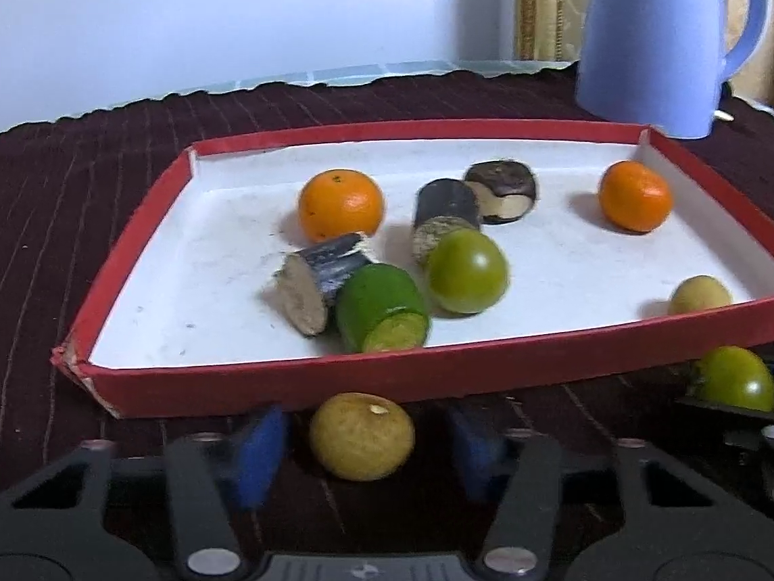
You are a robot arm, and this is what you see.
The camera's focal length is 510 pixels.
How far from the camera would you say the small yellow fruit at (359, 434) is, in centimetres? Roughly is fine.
14 cm.
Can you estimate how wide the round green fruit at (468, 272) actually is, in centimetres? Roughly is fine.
3 cm.
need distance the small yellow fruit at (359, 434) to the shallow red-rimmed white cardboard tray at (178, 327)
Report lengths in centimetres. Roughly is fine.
11 cm.
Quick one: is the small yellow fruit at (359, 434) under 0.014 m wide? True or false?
False.
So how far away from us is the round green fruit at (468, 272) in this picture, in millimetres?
195 mm.
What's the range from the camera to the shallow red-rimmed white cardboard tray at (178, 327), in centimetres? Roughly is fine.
21 cm.
